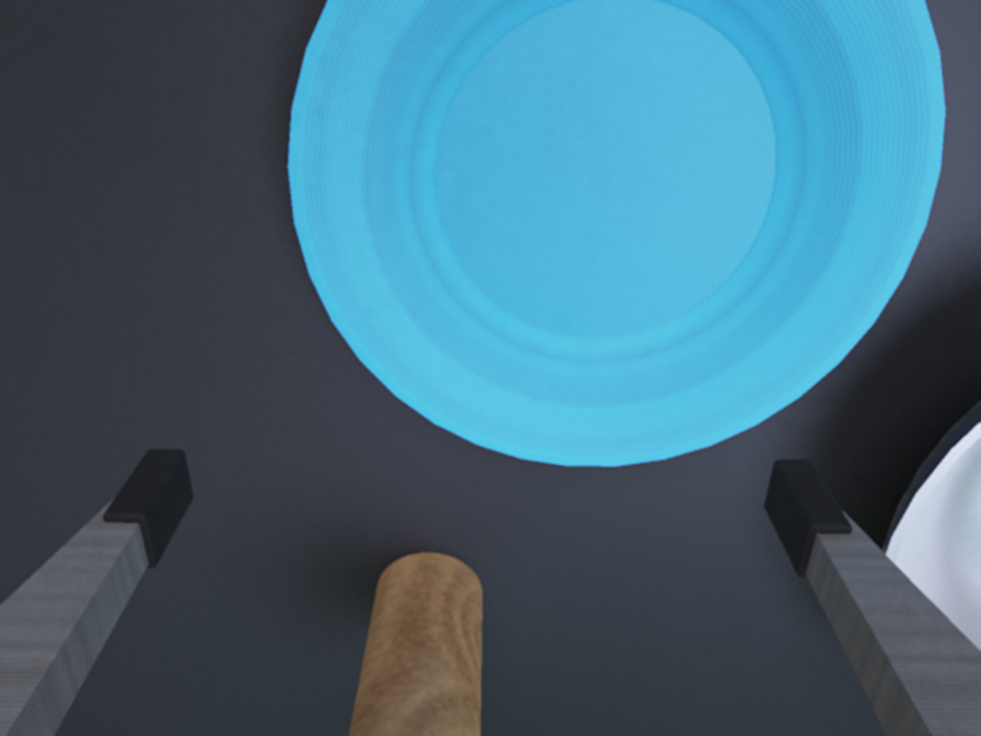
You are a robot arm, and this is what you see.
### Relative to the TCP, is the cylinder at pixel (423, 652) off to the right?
No

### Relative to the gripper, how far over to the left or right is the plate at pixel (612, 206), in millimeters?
Right: 32 mm

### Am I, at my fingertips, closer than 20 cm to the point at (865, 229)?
Yes

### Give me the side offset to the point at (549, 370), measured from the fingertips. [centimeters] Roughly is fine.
Right: 2 cm

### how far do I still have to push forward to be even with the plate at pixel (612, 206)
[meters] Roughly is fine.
0.09 m

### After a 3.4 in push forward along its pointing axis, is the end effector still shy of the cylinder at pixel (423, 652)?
No

